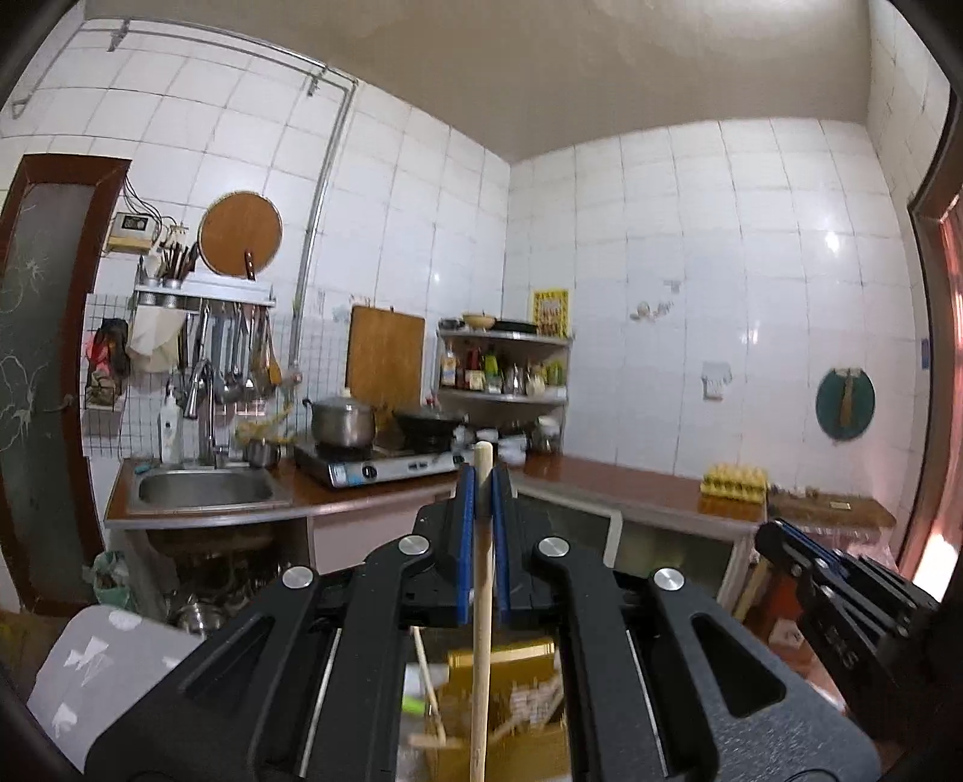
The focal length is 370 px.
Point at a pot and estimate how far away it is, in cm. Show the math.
Pixel: (342, 421)
Edge pixels: (335, 396), (348, 448)
Size in the image = √((348 − 335)² + (448 − 396)²) = 54 px
Physical size ≈ 18.8 cm
Distance = focal length × physical size ÷ size in the image = 370 × 18.8 ÷ 54 = 128.8 cm
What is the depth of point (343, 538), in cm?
107.1
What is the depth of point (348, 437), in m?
1.24
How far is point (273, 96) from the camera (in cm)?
112.7
